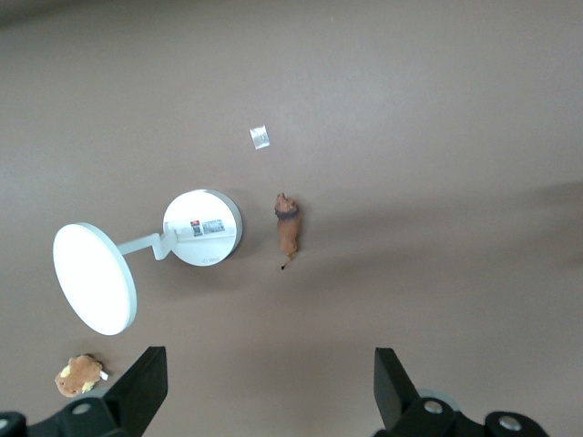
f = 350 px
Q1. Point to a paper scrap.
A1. (260,137)

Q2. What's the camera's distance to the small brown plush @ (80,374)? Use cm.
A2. 62.7 centimeters

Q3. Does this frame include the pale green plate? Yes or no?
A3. no

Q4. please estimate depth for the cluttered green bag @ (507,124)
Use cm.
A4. not in view

